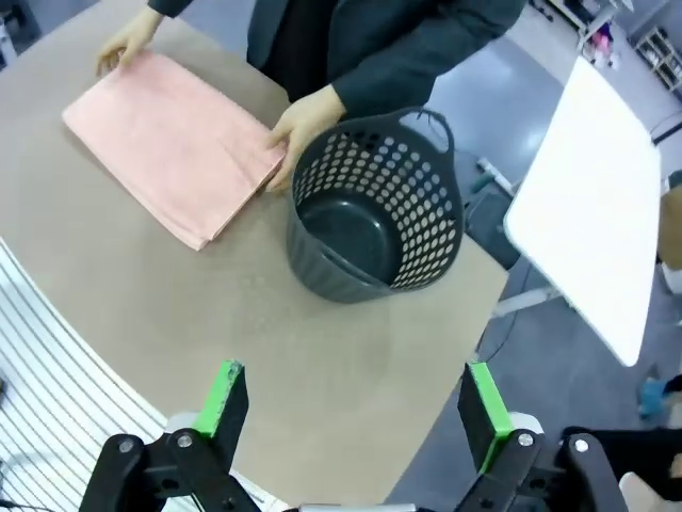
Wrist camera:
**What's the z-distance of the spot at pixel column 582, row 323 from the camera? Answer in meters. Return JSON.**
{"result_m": 1.912}

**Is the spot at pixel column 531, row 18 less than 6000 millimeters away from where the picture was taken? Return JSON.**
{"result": true}

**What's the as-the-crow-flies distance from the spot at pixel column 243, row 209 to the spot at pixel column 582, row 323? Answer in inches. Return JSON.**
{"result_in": 81.3}

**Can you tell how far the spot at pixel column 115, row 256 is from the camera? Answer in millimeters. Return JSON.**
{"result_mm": 548}

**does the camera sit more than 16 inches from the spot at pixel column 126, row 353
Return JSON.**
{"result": true}

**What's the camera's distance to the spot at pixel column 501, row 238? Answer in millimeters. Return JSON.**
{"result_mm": 1381}

